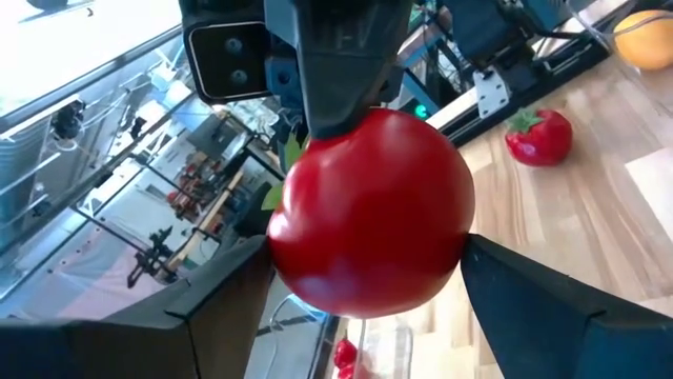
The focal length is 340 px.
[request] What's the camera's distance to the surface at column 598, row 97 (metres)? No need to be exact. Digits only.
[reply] 0.4
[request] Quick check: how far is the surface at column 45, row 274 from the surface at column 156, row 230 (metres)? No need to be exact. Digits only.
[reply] 1.1
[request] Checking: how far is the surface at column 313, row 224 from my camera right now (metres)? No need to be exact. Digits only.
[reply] 0.1
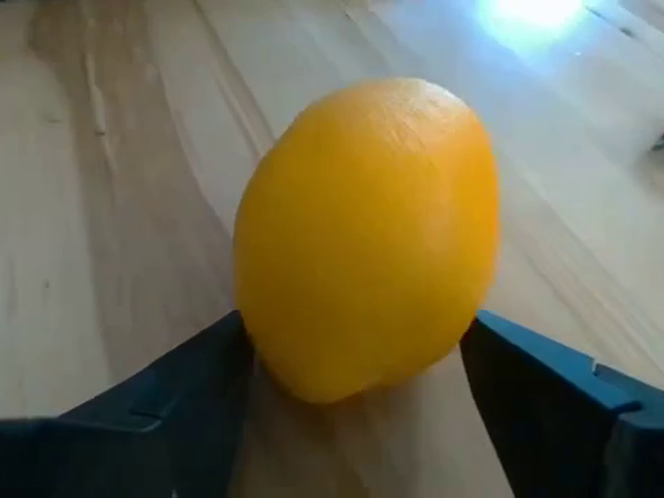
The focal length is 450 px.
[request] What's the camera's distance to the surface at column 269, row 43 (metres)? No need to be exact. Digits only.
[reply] 0.2
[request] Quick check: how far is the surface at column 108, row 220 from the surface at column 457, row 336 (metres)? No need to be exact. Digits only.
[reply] 0.1
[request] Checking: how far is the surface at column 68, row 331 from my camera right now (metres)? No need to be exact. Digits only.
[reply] 0.1
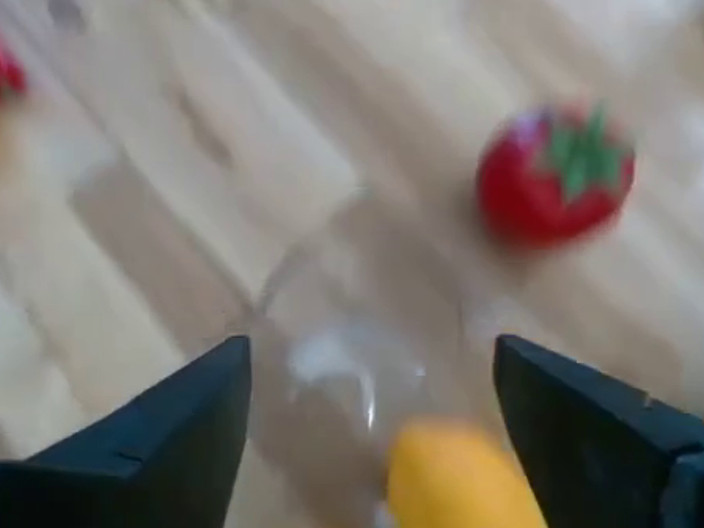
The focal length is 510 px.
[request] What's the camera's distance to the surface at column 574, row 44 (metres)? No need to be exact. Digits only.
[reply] 0.3
